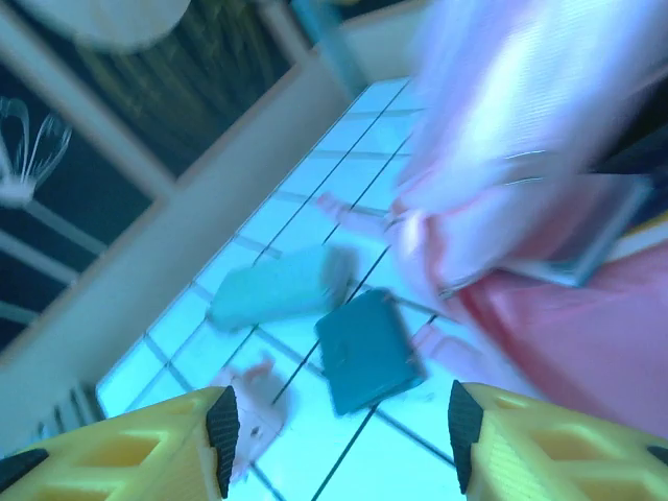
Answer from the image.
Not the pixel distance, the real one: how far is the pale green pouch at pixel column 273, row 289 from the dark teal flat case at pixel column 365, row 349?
Approximately 13.1 cm.
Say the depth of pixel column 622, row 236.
Approximately 26.2 cm.
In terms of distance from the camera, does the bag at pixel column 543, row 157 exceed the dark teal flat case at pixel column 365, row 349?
No.
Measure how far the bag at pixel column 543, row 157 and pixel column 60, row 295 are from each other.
Approximately 62.8 cm.
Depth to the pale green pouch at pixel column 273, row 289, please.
Approximately 44.6 cm.
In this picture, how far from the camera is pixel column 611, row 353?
Approximately 25.3 cm.
